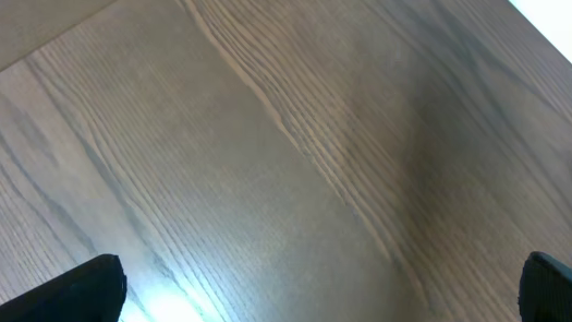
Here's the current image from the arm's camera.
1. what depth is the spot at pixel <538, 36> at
approx. 46 cm
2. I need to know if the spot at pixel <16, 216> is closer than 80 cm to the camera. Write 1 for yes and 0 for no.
1
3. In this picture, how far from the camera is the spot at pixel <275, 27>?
approx. 45 cm
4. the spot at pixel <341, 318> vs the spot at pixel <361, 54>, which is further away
the spot at pixel <361, 54>
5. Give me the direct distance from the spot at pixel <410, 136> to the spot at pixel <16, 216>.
approx. 45 cm
